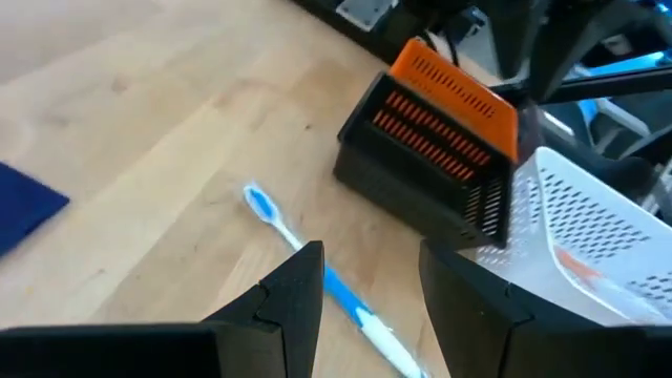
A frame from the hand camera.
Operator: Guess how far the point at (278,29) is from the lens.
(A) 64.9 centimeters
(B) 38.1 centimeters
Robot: B
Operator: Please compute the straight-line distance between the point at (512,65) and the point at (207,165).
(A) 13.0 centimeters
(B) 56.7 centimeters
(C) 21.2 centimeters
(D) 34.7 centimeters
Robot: C
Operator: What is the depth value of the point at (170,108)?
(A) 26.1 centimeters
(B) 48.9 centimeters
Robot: A
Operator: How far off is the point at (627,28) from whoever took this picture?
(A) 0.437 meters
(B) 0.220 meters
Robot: B
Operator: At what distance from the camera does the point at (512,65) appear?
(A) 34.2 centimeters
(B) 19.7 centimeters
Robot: B
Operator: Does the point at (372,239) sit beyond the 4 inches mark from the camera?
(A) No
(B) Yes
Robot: B
